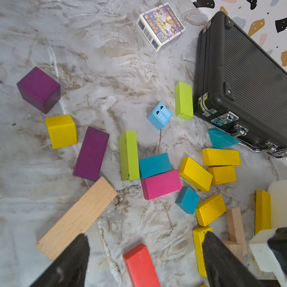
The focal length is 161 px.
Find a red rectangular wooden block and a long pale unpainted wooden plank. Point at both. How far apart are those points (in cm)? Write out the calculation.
Red rectangular wooden block: at (140, 266), depth: about 19.5 cm
Long pale unpainted wooden plank: at (78, 218), depth: about 17.6 cm
Offset across the image: about 9.1 cm
Depth offset = 19.5 - 17.6 = 1.9 cm
Straight-line distance = sqrt(offset across the image^2 + depth offset^2) = sqrt(9.1^2 + 1.9^2) = 9.3 cm
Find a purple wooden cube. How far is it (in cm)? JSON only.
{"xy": [38, 89], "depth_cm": 17.0}
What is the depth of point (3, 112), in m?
0.177
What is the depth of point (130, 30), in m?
0.283
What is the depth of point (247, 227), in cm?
32.1
